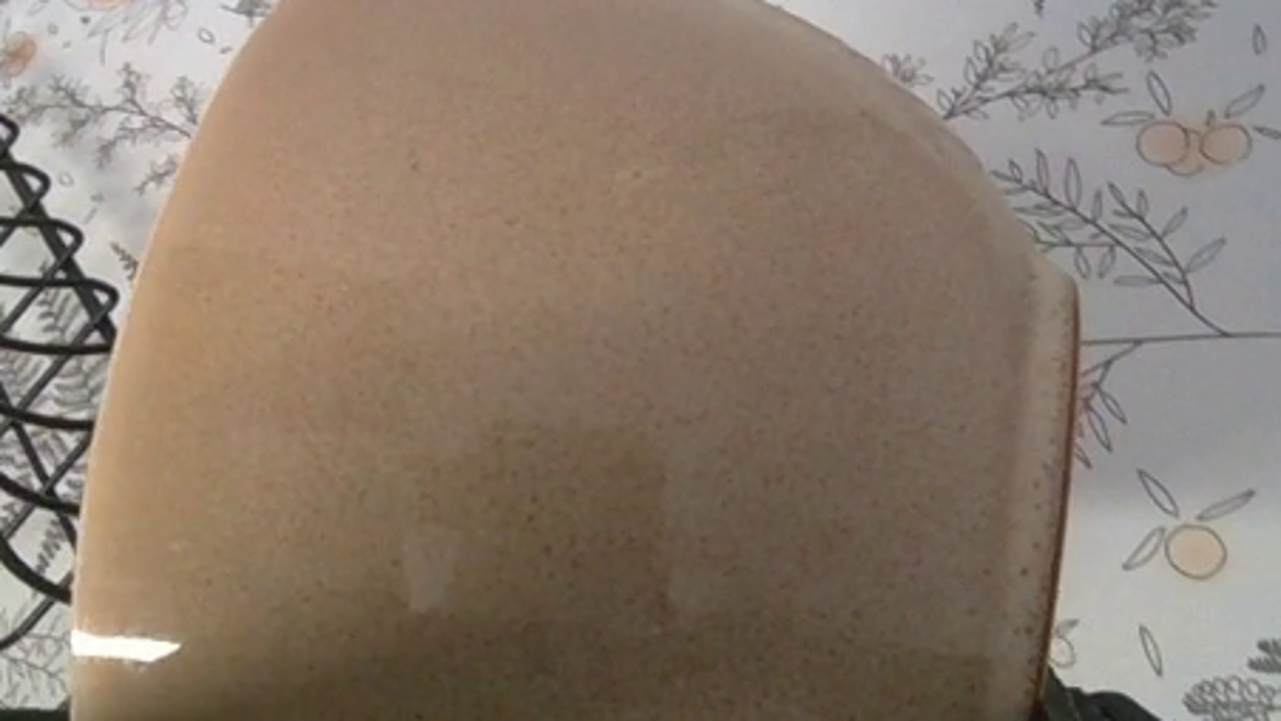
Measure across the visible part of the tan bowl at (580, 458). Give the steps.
Physical span ≈ 6.7 cm
Edges: (94, 451), (1054, 558)
Span in pixels = √((1054 - 94)² + (558 - 451)²) = 966 px
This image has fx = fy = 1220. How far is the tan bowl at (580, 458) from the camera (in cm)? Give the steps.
Depth = focal length × physical span / span in pixels = 1220 × 6.7 / 966 = 8.5 cm
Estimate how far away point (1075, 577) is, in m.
0.215
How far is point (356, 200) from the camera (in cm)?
8.2
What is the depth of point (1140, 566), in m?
0.211
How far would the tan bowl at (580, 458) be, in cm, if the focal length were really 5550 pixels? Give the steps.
Depth = focal length × physical span / span in pixels = 5550 × 6.7 / 966 = 38.5 cm
